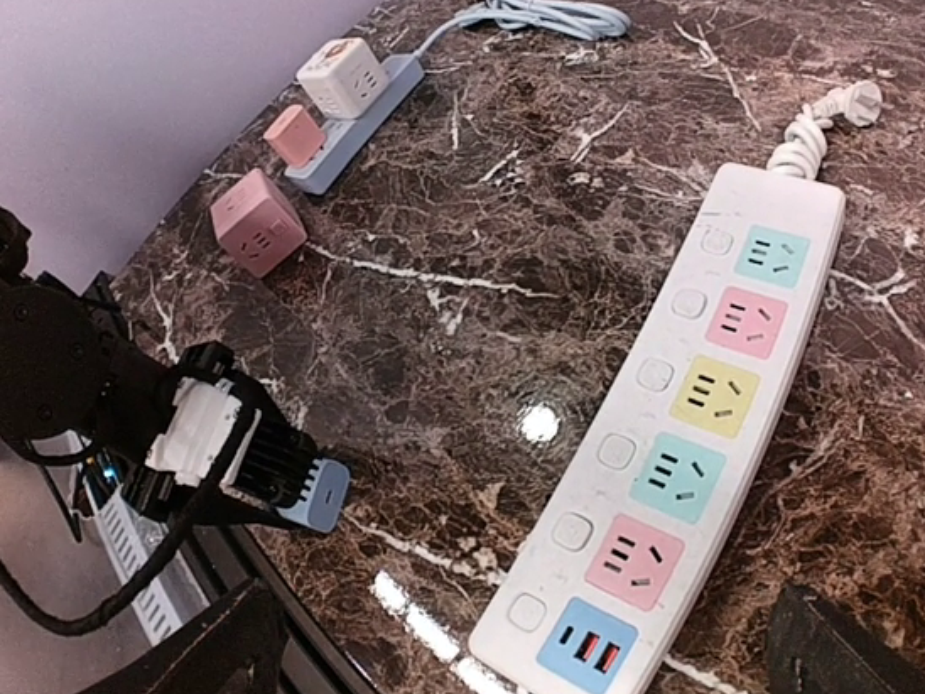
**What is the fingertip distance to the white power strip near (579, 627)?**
~0.151 meters

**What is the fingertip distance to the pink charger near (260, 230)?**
~0.426 meters

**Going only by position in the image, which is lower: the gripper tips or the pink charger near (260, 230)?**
the gripper tips

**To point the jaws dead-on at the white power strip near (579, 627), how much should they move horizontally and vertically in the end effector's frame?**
0.023 meters to the right, 0.122 meters down

